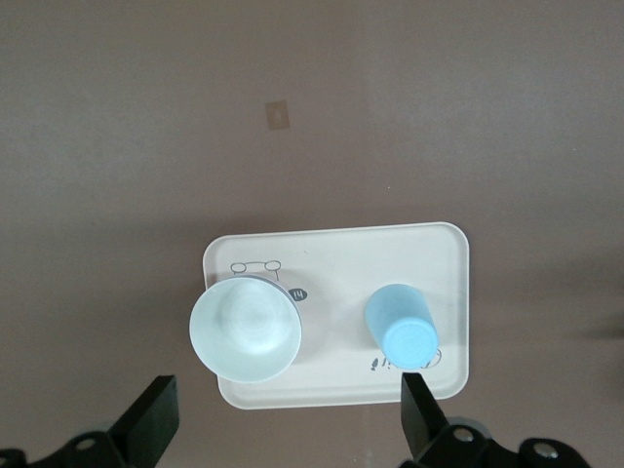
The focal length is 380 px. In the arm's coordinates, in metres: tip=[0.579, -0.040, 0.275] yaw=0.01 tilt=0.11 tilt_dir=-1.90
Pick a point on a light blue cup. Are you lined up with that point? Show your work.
Light blue cup: at (397, 314)
Spot straight below the gripper: (314, 245)
Gap right in the picture ≈ 0.084 m
Gap up in the picture ≈ -0.057 m
Picture right, in the arm's axes = (cos(yaw), sin(yaw)) = (cos(0.01), sin(0.01)) = (1.000, 0.010)
Picture up, in the arm's axes = (-sin(yaw), cos(yaw)) = (-0.010, 1.000)
Move = gap right × picture right + gap up × picture up = 0.084 × (1.000, 0.010) + (-0.057) × (-0.010, 1.000) = (0.085, -0.056) m
Target = tip + move = (0.579, -0.040) + (0.085, -0.056) = (0.664, -0.096) m
Length of the move = √(0.085² + (-0.056)²) = 0.102 m
Lined up (within 0.02 m)? 0.102 ≥ 0.02, so no
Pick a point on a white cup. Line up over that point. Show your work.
White cup: at (246, 322)
Spot straight below the gripper: (314, 245)
Gap right in the picture ≈ -0.082 m
Gap up in the picture ≈ -0.087 m
Picture right, in the arm's axes = (cos(yaw), sin(yaw)) = (cos(0.01), sin(0.01)) = (1.000, 0.010)
Picture up, in the arm's axes = (-sin(yaw), cos(yaw)) = (-0.010, 1.000)
Move = gap right × picture right + gap up × picture up = -0.082 × (1.000, 0.010) + (-0.087) × (-0.010, 1.000) = (-0.081, -0.088) m
Target = tip + move = (0.579, -0.040) + (-0.081, -0.088) = (0.498, -0.128) m
Length of the move = √((-0.081)² + (-0.088)²) = 0.120 m
Lined up already (within 0.02 m)? 0.120 ≥ 0.02, so no
